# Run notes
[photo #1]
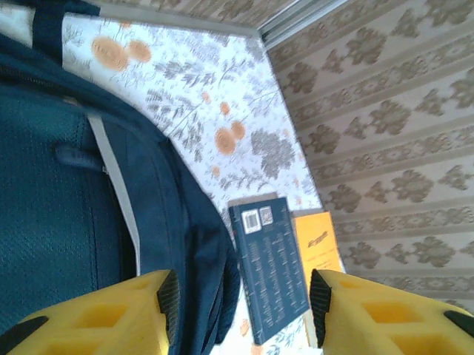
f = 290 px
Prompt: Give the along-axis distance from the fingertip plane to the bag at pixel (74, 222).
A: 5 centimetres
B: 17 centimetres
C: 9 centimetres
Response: C: 9 centimetres

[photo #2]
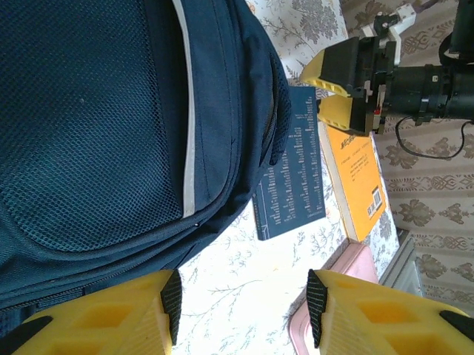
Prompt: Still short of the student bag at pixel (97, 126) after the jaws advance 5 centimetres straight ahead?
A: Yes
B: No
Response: A: Yes

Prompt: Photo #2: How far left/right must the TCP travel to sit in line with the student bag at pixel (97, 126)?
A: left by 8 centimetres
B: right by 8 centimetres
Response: A: left by 8 centimetres

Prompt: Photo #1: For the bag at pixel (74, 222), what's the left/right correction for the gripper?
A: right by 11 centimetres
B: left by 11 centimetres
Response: B: left by 11 centimetres

